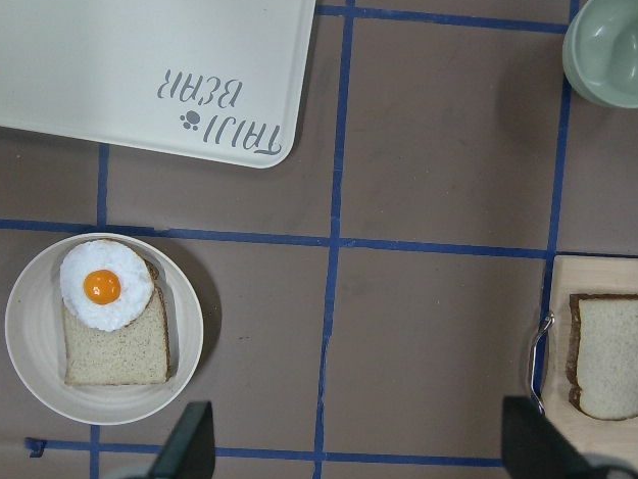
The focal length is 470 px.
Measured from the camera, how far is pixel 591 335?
1.633 feet

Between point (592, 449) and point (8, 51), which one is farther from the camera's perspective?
point (592, 449)

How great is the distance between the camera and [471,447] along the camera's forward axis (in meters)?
0.533

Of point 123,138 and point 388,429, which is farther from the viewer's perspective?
point 388,429

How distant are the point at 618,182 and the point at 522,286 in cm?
15.4

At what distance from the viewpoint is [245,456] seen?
52.7 centimetres

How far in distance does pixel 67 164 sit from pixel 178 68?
0.501 ft

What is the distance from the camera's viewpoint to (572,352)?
50.8cm

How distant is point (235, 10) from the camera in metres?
0.483

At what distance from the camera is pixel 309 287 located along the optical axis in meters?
0.512

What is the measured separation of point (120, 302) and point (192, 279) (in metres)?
0.074

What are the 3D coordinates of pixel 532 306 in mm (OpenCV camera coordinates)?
(236, 75, 521)

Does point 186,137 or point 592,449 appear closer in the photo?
point 186,137

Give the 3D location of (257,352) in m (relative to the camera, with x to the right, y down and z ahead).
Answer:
(-0.067, 0.124, 0.517)

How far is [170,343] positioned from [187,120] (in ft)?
0.782

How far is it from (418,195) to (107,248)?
32.6 centimetres

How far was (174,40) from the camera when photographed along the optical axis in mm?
483

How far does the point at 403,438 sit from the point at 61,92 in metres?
0.521

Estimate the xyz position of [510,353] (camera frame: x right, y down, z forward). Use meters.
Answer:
(0.214, 0.127, 0.525)

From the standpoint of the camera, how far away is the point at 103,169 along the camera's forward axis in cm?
49.5

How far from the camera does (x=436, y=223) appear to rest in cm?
50.9
